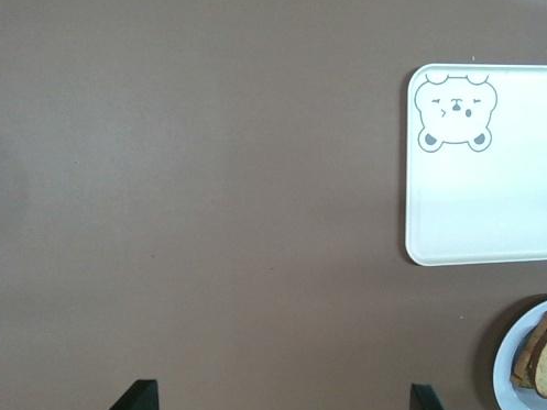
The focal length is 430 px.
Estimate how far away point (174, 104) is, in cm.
52.7
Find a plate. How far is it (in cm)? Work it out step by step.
Pixel: (534, 161)
Endpoints: (532, 66), (532, 259)
Span in pixels = 259 - 66 = 193 px
Real span: about 26.7 cm
Distance = focal length * real span / span in pixels = 430 * 26.7 / 193 = 59.5 cm
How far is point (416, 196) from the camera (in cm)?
57.9
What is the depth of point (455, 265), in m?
0.605
